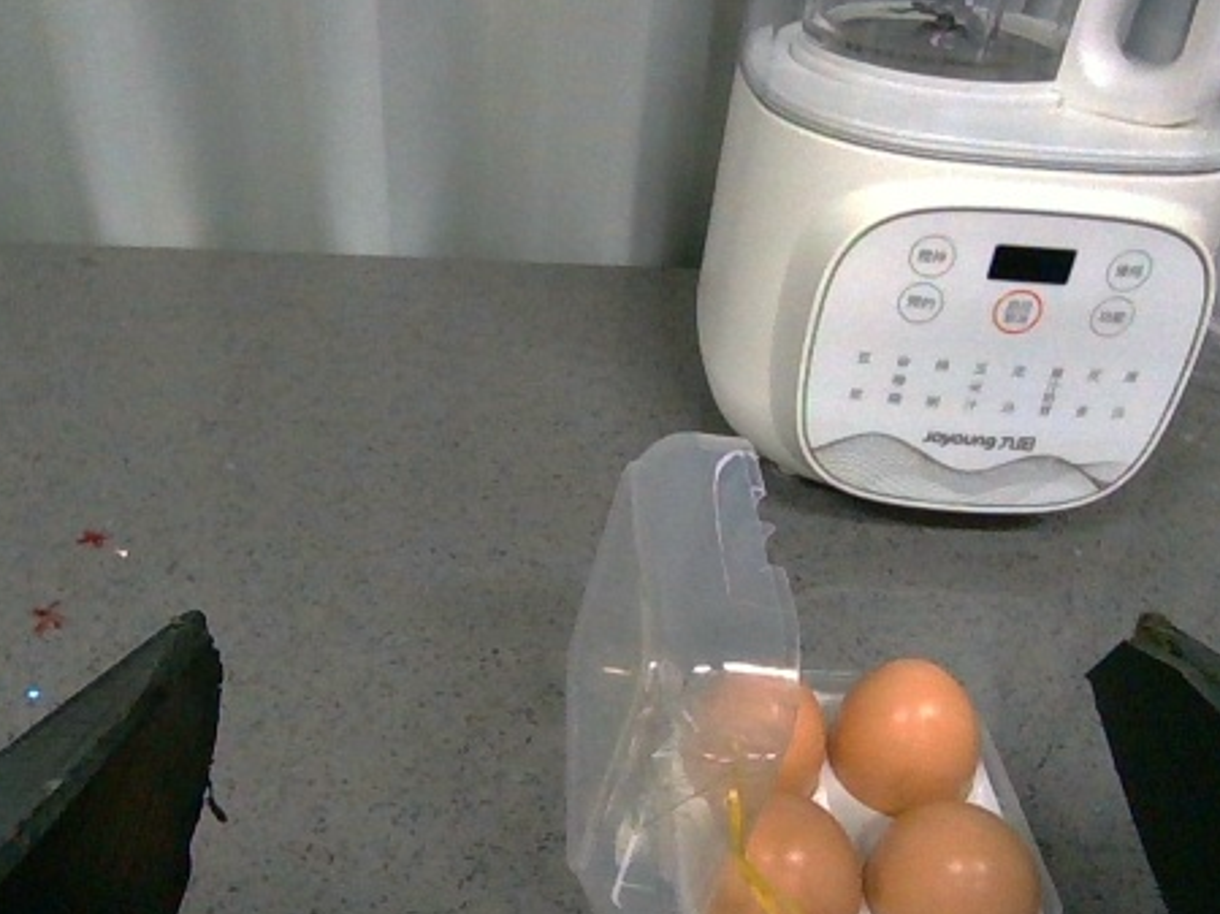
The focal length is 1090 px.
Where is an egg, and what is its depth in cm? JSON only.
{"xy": [952, 877], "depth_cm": 27.7}
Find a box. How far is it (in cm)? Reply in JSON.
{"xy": [687, 606], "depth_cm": 23.2}
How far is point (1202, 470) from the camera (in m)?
0.546
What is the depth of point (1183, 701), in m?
0.088
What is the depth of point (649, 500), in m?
0.263
